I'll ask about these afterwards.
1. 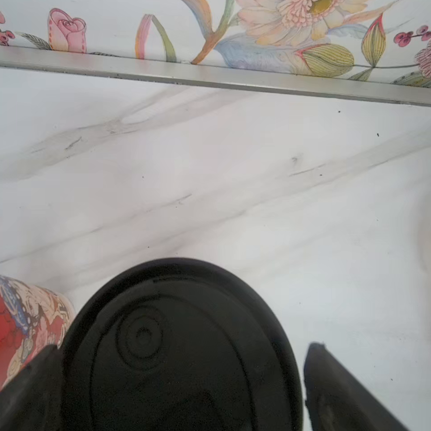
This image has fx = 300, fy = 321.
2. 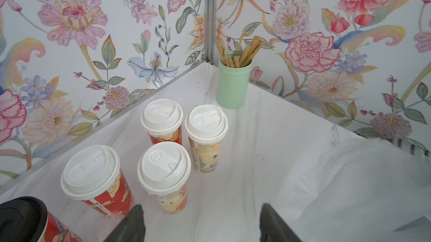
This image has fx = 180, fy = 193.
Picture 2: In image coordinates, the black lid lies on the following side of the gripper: left.
